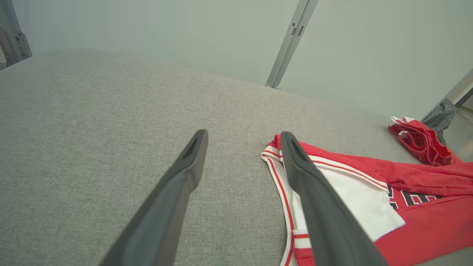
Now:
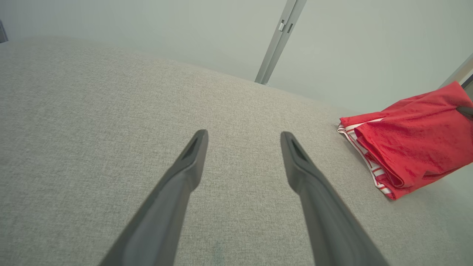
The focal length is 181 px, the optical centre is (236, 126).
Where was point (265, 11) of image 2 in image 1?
[276, 15]
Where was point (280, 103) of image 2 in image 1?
[294, 108]
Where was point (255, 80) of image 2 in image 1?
[266, 84]
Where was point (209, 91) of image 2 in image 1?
[226, 98]
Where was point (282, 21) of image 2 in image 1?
[293, 24]
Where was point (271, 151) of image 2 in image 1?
hidden
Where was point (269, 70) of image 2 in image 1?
[280, 73]
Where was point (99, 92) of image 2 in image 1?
[124, 103]
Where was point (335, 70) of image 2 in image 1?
[347, 71]
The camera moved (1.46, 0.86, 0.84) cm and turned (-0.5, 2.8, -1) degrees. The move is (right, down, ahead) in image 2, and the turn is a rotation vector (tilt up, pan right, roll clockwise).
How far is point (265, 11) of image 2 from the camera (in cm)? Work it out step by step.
Same point in image 1: (276, 15)
Lens distortion: small
Corrected for the turn = (276, 15) rotated by (0.5, -2.8, 1) degrees = (269, 15)
Shift in x = 269 - 265 = 4 px, too small to triangulate
Estimated depth ≈ 62.4 cm
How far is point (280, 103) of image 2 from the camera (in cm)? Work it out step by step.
Same point in image 1: (294, 108)
Lens distortion: small
Corrected for the turn = (294, 108) rotated by (0.5, -2.8, 1) degrees = (285, 108)
Shift in x = 285 - 280 = 5 px, too small to triangulate
Estimated depth ≈ 39.6 cm
